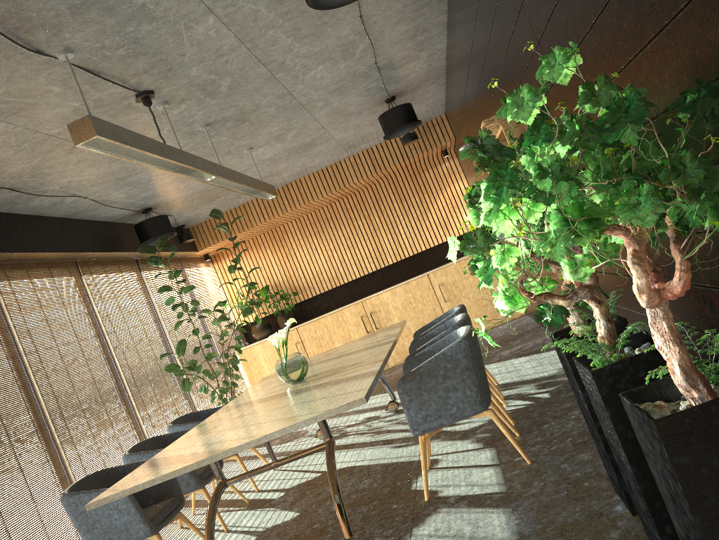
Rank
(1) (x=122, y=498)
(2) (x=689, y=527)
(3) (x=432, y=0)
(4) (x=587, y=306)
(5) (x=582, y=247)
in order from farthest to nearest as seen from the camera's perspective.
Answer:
1. (3) (x=432, y=0)
2. (1) (x=122, y=498)
3. (4) (x=587, y=306)
4. (5) (x=582, y=247)
5. (2) (x=689, y=527)

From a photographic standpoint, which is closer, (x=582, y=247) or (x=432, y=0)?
(x=582, y=247)

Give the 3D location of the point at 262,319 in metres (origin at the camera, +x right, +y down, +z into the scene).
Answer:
(-1.84, 0.93, 11.75)

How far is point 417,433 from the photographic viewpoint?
13.8 ft

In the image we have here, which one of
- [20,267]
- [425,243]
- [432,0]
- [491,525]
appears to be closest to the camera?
[491,525]

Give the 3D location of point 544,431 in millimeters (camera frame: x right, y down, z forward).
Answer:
(1358, 1183, 4572)

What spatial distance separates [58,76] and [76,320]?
3637mm

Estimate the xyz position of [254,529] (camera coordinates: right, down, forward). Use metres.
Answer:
(-0.86, 2.11, 5.09)

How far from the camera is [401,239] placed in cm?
1116

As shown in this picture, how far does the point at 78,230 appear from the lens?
7.23m

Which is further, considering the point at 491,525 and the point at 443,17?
the point at 443,17

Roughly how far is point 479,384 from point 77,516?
3.06m

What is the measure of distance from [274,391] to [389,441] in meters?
1.29

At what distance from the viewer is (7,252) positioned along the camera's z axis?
5901 millimetres

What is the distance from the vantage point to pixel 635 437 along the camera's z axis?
2291mm

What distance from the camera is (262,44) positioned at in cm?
477

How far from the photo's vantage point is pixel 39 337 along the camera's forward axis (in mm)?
6229

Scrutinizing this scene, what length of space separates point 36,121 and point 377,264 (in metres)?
7.30

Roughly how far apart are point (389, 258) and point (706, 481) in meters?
9.62

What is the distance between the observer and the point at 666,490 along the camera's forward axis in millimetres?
1827

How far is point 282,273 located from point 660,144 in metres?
10.1

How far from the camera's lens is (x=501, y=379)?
21.8 feet

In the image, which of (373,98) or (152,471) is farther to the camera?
(373,98)
